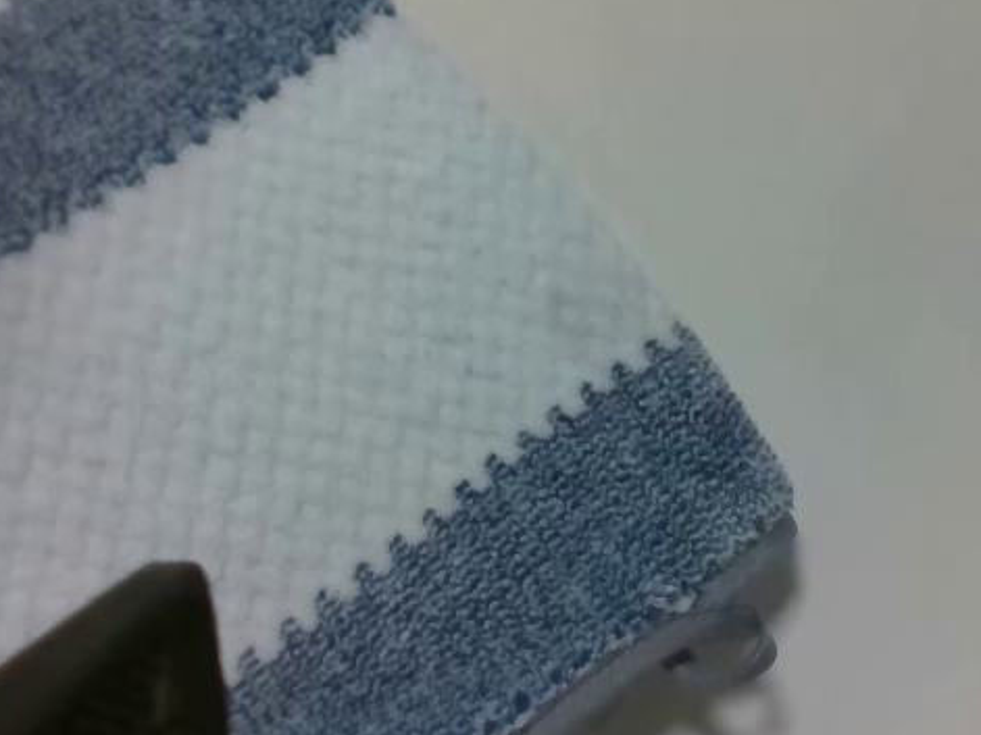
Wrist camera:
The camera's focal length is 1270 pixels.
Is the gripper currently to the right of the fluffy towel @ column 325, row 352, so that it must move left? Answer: yes
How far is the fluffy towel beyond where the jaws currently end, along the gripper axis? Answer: 13.8 cm
